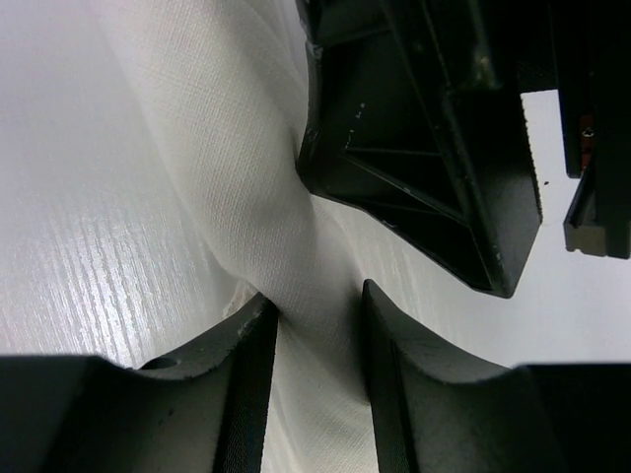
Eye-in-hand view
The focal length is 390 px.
Depth-wise, pixel 587,210 or pixel 358,184: which comes first?
pixel 587,210
checking depth order, pixel 66,34 or pixel 458,270 nearer the camera?
Pixel 458,270, I think.
Please tell me the depth of pixel 279,229 as seen from the camera. Round it.
It's 13 cm away.
